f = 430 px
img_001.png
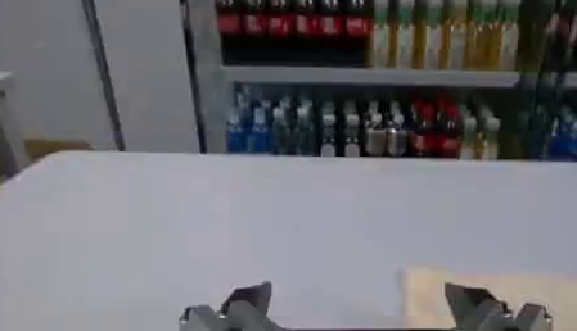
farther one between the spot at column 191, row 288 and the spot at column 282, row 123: spot at column 282, row 123
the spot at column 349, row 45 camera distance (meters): 1.23
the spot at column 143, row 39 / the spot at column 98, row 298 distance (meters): 1.78
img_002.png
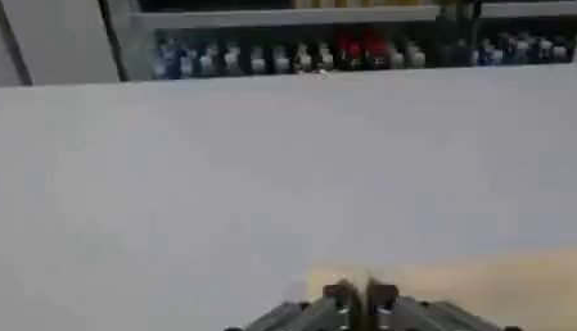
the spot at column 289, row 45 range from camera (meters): 1.48
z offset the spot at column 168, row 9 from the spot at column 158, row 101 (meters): 0.73
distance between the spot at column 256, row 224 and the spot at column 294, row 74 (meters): 1.11
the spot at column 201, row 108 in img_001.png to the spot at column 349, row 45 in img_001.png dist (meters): 0.46
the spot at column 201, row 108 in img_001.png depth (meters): 1.24
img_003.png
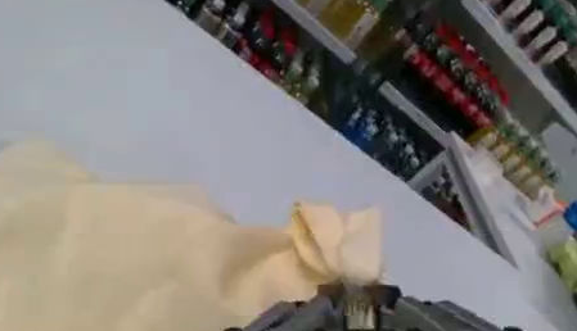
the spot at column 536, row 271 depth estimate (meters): 0.87
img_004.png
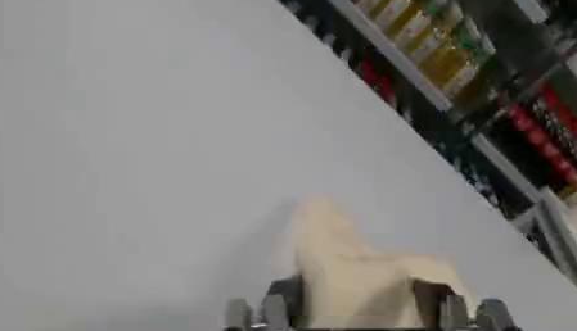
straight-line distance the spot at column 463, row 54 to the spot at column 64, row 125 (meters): 1.26
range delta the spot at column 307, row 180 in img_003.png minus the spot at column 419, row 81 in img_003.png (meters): -0.92
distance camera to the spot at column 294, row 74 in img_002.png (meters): 1.37
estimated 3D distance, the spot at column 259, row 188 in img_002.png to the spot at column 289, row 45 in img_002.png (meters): 1.21
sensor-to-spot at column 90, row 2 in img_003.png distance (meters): 0.42
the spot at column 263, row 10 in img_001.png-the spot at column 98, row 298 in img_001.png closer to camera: spot at column 98, row 298 in img_001.png
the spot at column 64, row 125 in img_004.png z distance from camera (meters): 0.20
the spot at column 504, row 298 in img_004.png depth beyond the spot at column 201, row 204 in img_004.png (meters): 0.19
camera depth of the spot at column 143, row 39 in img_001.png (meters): 1.92
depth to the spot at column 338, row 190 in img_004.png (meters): 0.32
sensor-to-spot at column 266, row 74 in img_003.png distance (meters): 1.36
